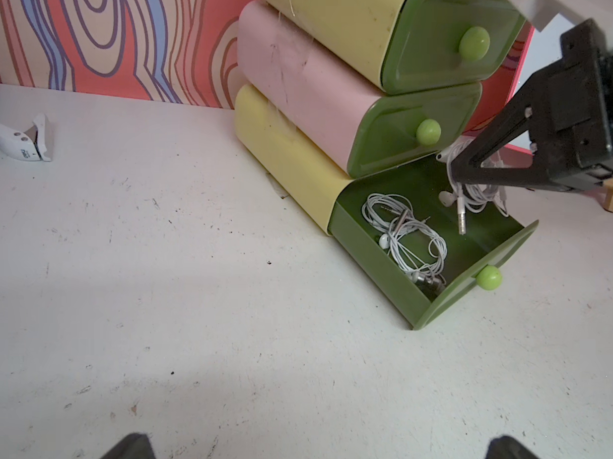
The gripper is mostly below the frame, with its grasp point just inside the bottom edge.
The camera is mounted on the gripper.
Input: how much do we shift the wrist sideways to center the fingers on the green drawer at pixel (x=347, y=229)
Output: That's 0.020 metres to the right.
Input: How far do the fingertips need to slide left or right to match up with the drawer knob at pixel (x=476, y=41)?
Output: Looks like 0.118 metres to the right.
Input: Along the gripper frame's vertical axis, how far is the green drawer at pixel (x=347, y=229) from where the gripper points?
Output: The up/down move of the end effector in its own frame that lines it up with the green drawer at pixel (x=347, y=229) is 0.030 metres down.
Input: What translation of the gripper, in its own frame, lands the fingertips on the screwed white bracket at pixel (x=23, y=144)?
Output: Looks like 0.294 metres to the left, 0.042 metres up and 0.275 metres forward.
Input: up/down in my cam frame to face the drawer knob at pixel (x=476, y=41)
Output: Should be up.
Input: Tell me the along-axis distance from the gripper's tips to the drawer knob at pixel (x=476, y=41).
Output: 0.250 metres ahead.
